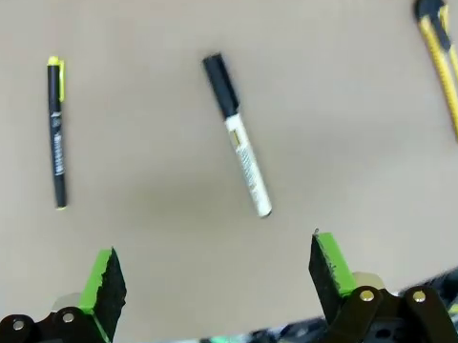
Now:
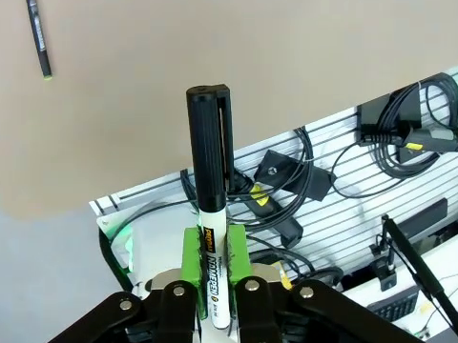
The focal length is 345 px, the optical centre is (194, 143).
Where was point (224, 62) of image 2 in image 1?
[280, 229]
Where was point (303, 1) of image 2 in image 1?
[386, 162]
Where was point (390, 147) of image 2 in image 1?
hidden
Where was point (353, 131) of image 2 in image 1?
hidden
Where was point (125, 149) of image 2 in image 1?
[141, 305]
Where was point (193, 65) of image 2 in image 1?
[241, 228]
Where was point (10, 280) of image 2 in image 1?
out of view
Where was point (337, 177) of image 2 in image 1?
hidden
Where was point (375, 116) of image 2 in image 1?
hidden
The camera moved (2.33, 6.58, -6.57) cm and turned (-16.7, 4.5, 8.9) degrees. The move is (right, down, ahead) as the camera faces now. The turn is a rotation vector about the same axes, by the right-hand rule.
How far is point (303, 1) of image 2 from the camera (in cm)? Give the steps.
Match in image 1: (386, 162)
Lens distortion: too large to triangulate
Depth by eye ≈ 34.0 cm
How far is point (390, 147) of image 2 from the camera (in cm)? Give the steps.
Match in image 1: hidden, so can't triangulate
Depth by eye ≈ 59.5 cm
